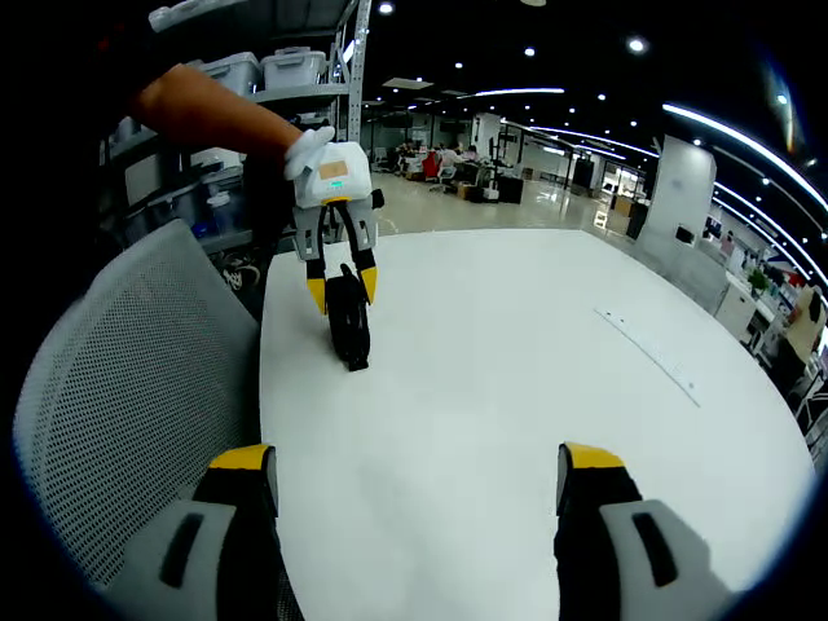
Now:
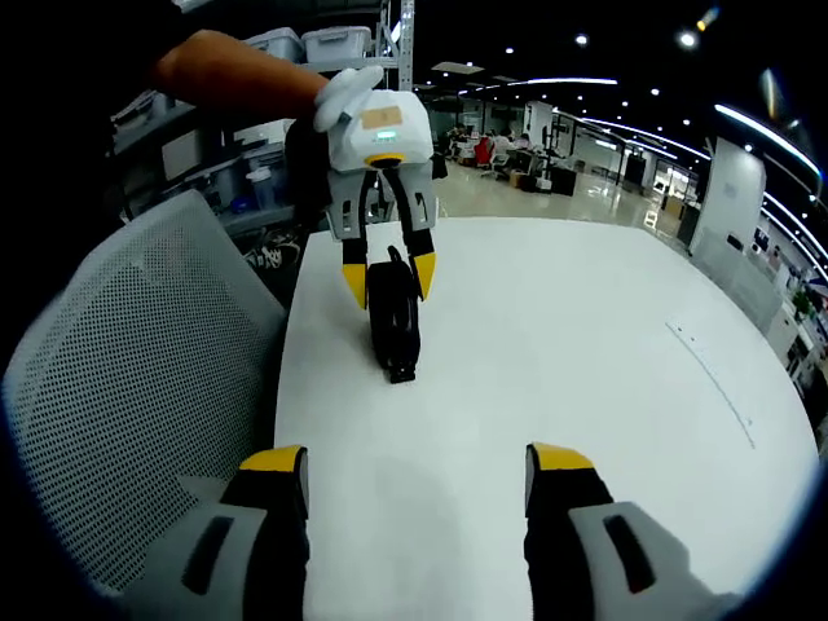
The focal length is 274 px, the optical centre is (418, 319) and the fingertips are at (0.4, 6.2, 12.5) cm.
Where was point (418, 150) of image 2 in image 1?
[360, 192]
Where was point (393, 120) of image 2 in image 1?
[341, 172]
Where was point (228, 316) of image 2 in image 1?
[212, 329]
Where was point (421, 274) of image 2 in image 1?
[367, 284]
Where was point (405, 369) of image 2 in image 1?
[359, 358]
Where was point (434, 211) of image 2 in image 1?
[374, 233]
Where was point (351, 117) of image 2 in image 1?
[311, 169]
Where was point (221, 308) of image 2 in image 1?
[207, 323]
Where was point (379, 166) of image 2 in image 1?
[332, 204]
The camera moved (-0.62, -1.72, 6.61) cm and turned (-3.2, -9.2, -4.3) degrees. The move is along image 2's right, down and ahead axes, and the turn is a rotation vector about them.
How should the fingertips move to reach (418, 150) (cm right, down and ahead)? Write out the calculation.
Same point in image 1: (360, 192)
Lens distortion: too large to triangulate
Depth: about 16.2 cm
Right of the camera: about 0.0 cm
Down from the camera: about -11.6 cm
From the fingertips = (right, down, depth) - fingertips = (0.0, -11.6, 16.2) - (0.4, 6.2, 12.5) = (-0.4, -17.8, 3.7) cm
Between the fingers? no
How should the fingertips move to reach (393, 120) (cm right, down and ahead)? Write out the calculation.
Same point in image 1: (341, 172)
Lens distortion: too large to triangulate
Depth: about 14.5 cm
Right of the camera: about -1.6 cm
Down from the camera: about -13.1 cm
From the fingertips = (right, down, depth) - fingertips = (-1.6, -13.1, 14.5) - (0.4, 6.2, 12.5) = (-2.0, -19.3, 2.0) cm
Between the fingers? no
